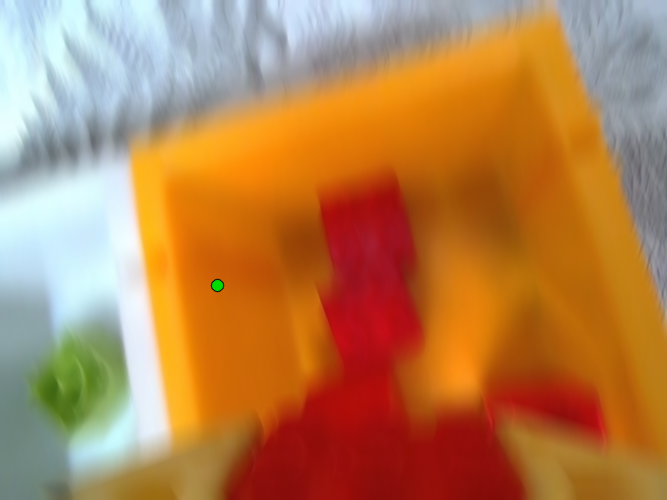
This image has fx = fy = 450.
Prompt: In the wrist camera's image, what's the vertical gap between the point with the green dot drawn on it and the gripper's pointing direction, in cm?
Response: 1.1 centimetres up

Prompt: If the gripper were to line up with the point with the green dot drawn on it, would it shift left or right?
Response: left

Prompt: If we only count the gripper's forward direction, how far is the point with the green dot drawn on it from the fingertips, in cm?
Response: 5.1 centimetres

